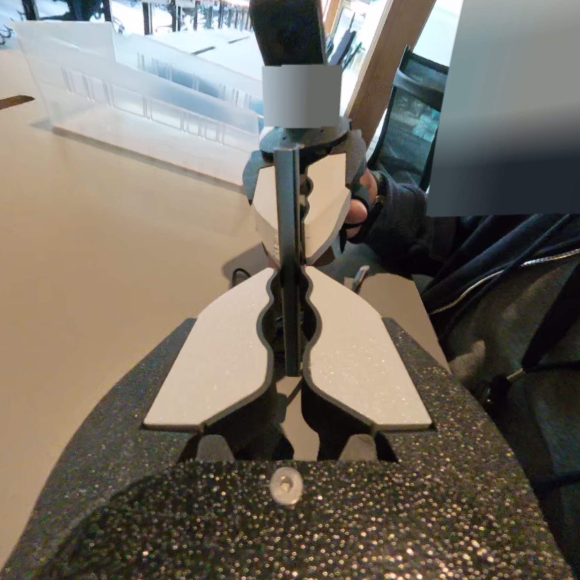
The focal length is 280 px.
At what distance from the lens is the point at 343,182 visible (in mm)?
180

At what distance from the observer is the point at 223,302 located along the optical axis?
10.1 centimetres

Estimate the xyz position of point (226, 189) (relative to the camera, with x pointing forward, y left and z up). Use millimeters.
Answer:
(405, 92, 142)

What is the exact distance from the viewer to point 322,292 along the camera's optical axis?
107 mm

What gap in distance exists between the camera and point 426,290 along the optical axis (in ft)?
1.18

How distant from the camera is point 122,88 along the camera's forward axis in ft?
1.13

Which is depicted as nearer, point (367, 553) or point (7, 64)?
point (367, 553)

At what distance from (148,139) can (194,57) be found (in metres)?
0.21

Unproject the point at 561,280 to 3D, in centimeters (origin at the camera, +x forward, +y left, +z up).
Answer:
(21.4, -20.6, 0.7)

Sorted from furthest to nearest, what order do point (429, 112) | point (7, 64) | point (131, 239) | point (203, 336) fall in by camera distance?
point (429, 112), point (7, 64), point (131, 239), point (203, 336)

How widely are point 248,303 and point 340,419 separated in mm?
51

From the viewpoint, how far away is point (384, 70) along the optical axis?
1.41 m

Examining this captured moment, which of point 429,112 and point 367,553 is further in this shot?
point 429,112

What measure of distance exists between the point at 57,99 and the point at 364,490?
1.701 feet

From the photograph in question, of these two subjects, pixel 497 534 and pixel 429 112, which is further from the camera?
pixel 429 112

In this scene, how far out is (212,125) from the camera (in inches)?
14.43

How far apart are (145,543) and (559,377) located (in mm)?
266

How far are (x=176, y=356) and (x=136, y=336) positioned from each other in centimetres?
15.7

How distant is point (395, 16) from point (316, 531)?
182.1 centimetres

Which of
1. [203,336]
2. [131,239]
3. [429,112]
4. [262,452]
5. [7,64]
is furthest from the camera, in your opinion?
[429,112]

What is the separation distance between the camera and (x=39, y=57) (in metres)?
0.33

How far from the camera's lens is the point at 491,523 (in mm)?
45

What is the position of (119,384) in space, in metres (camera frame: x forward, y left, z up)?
(0.071, 0.043, -0.024)
